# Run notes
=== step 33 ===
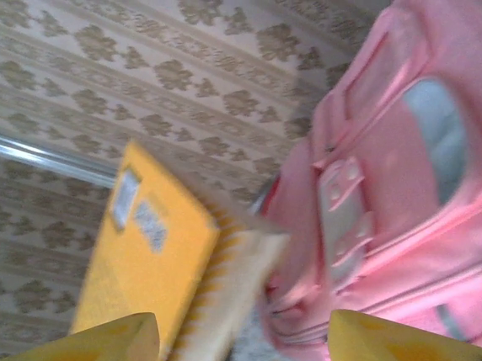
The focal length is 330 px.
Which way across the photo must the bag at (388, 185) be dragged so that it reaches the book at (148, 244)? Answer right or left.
Left

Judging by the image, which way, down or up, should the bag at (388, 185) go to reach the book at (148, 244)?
Down

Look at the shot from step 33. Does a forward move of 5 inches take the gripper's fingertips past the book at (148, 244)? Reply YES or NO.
YES

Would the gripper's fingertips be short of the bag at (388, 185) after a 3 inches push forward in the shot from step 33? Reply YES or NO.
YES

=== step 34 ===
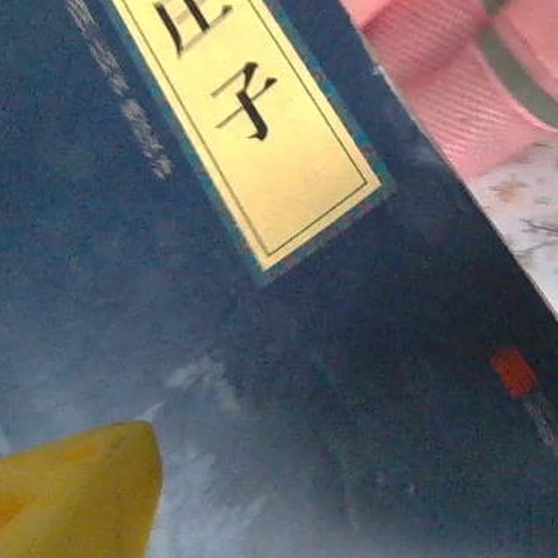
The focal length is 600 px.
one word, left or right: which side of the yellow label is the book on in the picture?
Left

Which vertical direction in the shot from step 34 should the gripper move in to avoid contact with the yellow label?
Down

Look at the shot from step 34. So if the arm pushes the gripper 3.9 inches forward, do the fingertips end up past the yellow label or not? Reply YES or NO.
YES

